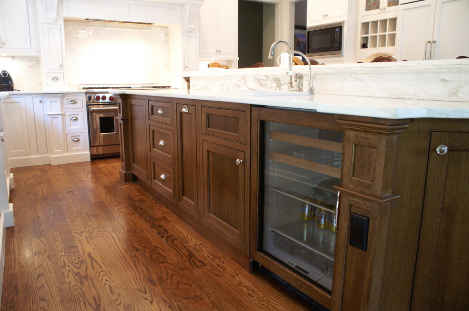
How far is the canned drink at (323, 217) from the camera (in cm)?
154.5
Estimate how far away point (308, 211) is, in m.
1.606
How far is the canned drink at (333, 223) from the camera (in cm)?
150.1
